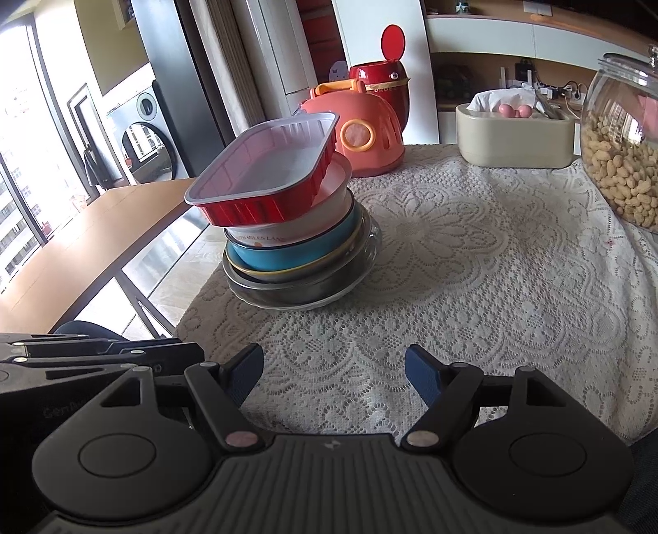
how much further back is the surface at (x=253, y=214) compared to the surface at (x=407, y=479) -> 182 millimeters
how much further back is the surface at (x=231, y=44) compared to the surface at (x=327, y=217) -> 943 millimeters
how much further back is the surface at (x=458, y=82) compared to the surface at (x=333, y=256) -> 1096 millimeters
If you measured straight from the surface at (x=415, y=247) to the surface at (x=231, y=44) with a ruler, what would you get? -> 1586 millimeters
